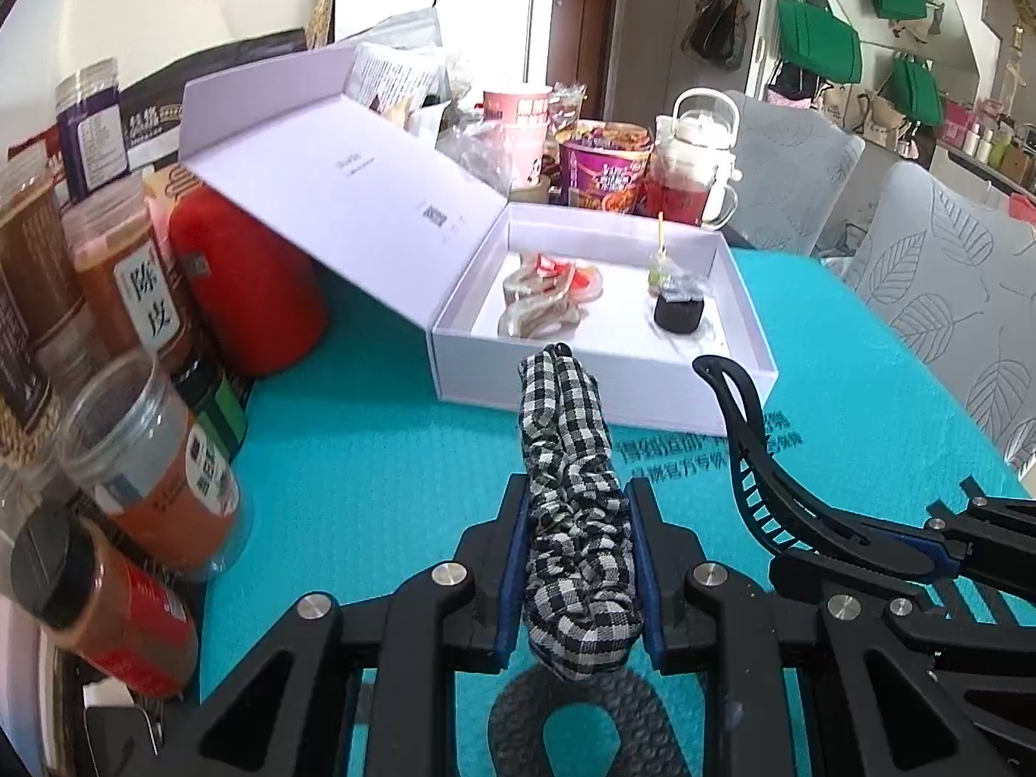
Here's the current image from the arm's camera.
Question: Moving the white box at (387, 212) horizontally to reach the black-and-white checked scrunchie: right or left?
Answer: Right.

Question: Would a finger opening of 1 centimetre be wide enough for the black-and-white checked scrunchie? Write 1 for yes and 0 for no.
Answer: 0

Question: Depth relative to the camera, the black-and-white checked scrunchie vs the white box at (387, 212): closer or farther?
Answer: Closer.

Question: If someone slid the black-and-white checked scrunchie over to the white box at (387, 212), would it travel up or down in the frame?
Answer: Up.

